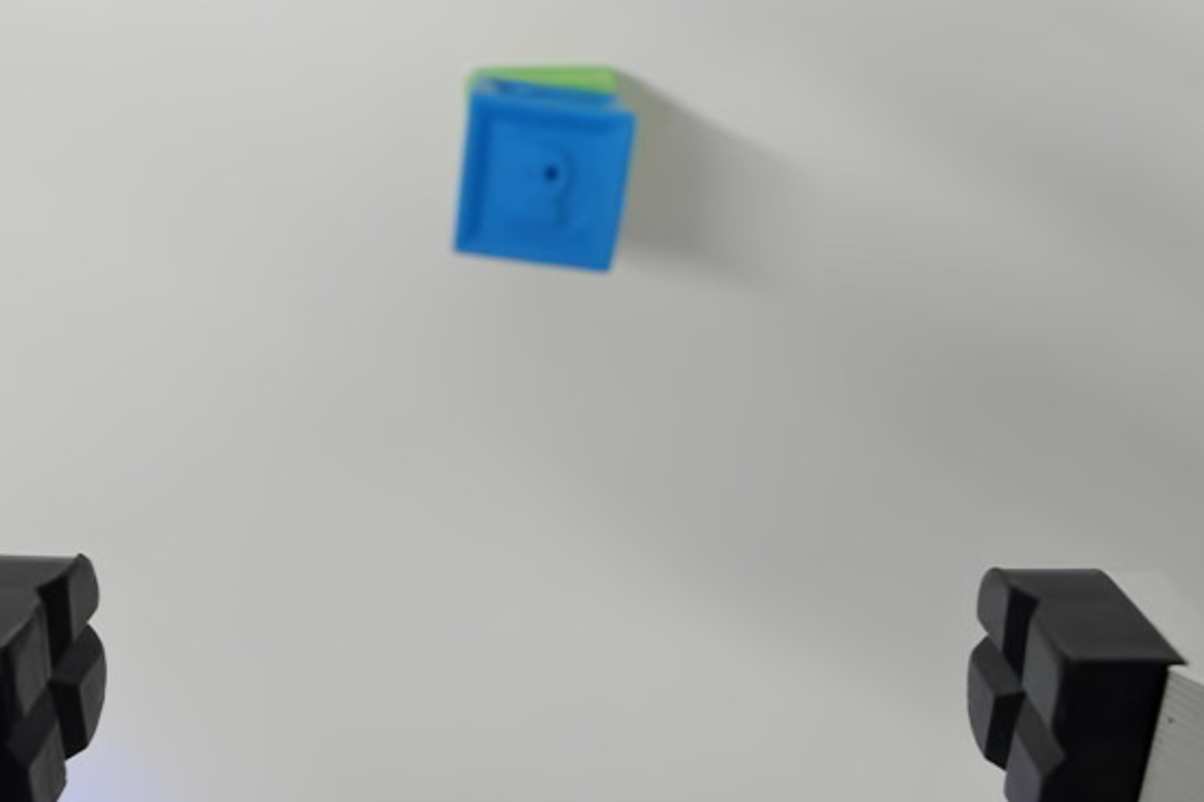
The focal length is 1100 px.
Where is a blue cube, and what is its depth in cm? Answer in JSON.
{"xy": [546, 173], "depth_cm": 36.1}
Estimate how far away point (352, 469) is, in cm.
49.1
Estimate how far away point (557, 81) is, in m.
0.419
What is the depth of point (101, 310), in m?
0.472
